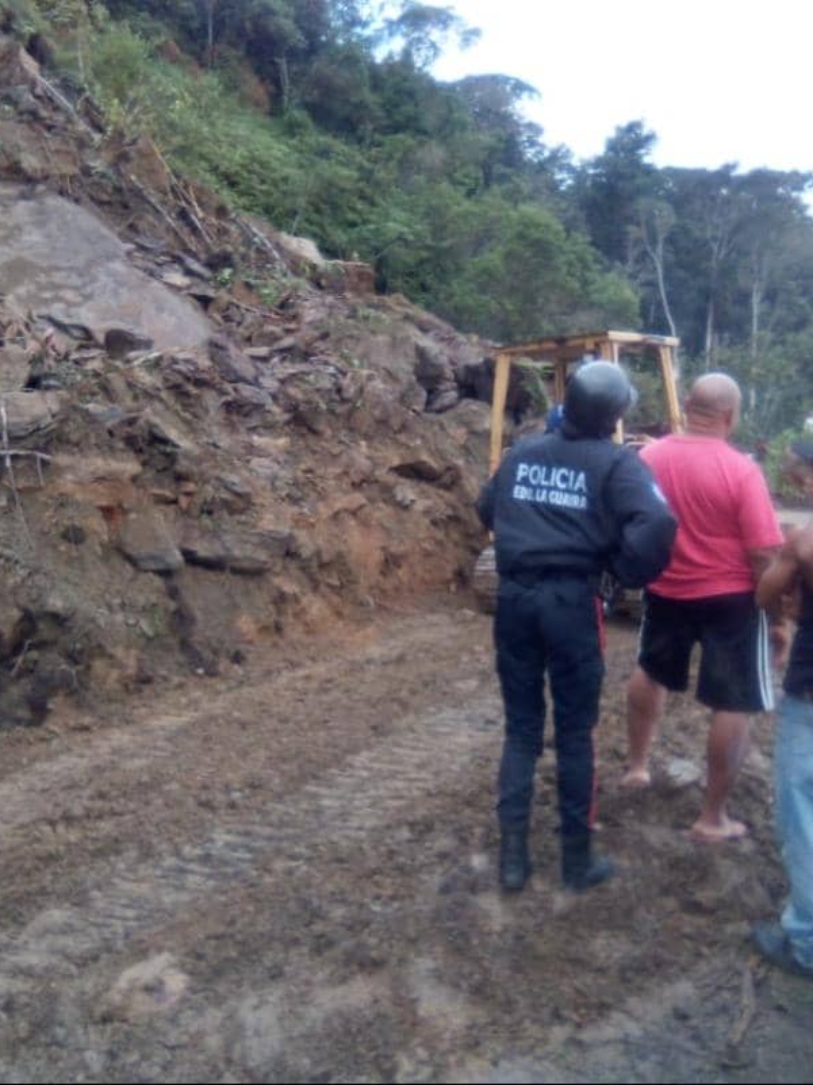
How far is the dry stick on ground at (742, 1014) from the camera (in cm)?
364.3
